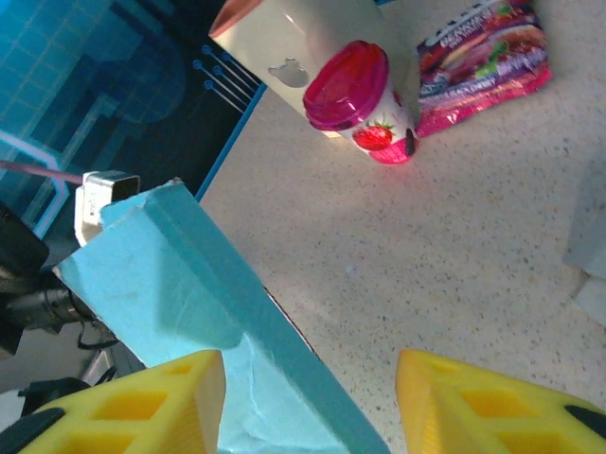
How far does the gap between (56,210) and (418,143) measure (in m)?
0.636

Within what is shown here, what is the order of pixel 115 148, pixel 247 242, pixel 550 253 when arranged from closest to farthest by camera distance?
pixel 550 253, pixel 247 242, pixel 115 148

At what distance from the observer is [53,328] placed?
327 millimetres

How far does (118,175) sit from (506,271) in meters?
0.314

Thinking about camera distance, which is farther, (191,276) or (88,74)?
(88,74)

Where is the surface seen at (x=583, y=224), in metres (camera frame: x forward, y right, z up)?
(0.256, 0.195, 0.004)

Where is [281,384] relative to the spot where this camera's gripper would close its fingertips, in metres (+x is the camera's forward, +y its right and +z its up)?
(0.016, -0.008, -0.011)

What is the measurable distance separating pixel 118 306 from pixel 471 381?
0.094 metres

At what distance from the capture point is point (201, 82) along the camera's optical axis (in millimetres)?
761

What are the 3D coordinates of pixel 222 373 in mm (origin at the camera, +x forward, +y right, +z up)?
(93, -20, -36)

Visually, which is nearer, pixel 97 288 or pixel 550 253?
pixel 97 288

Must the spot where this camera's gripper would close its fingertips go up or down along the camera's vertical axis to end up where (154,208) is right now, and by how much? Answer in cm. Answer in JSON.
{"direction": "up", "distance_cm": 4.0}

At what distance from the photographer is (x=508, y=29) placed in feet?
1.111

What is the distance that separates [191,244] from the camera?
0.330 ft

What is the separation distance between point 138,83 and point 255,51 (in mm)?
401

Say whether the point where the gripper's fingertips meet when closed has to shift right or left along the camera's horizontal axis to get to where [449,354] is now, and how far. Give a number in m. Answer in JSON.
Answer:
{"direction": "right", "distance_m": 0.108}

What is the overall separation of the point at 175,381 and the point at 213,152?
0.784 m

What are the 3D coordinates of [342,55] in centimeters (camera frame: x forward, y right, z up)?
(36.2, 3.7, 17.3)

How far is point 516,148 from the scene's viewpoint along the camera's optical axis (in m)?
0.318

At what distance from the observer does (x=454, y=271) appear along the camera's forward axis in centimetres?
30.7

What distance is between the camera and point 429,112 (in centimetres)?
37.7

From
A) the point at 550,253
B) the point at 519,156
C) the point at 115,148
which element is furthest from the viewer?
the point at 115,148

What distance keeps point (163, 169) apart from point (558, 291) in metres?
0.708

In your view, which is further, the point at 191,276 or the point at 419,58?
the point at 419,58

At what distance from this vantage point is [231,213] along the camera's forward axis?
24.81 inches

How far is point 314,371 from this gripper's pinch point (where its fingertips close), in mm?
26

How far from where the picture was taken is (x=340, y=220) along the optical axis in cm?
43.3
